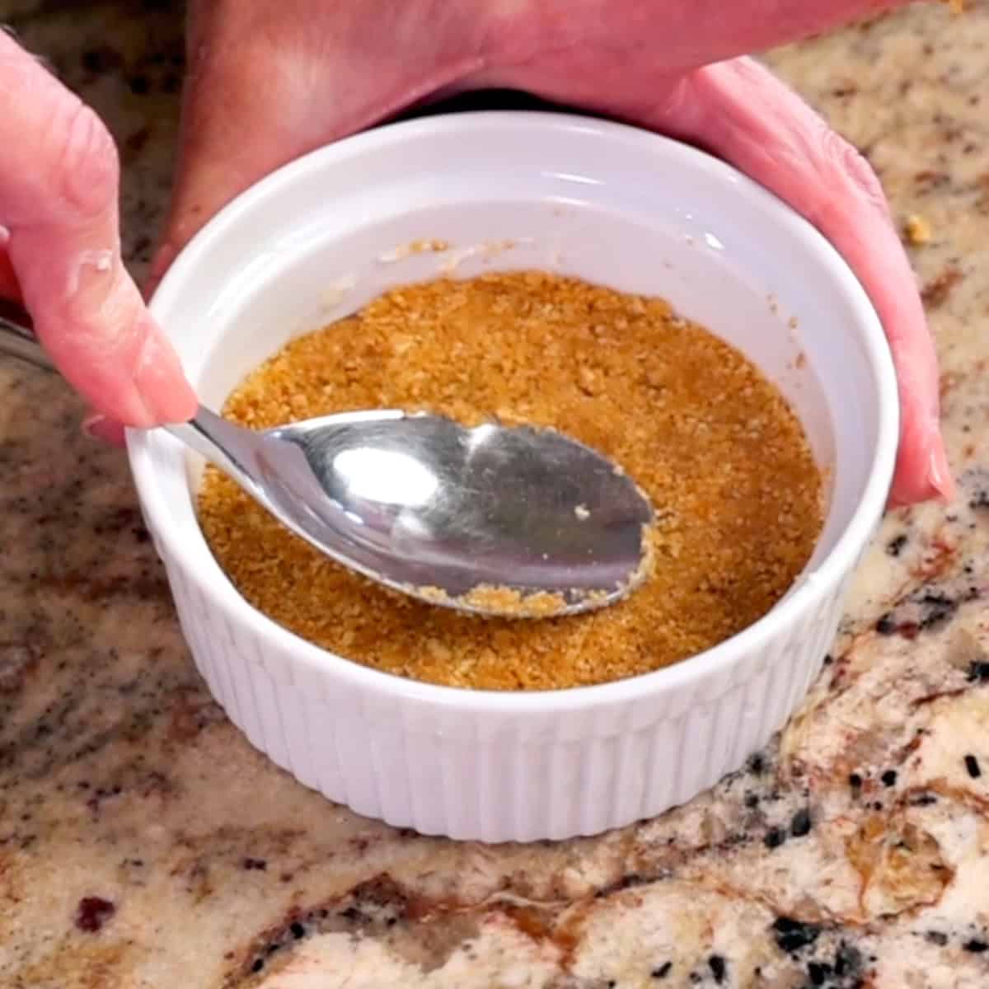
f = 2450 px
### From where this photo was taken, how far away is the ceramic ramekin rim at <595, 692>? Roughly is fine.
12 inches

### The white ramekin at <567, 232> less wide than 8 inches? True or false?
true

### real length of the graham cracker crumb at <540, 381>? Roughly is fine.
3 inches

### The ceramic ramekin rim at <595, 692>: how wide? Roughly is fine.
4 inches

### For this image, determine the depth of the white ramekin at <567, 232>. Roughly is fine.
14 inches

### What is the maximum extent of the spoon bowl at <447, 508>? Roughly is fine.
3 inches

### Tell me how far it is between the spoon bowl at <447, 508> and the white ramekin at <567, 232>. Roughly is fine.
2 inches

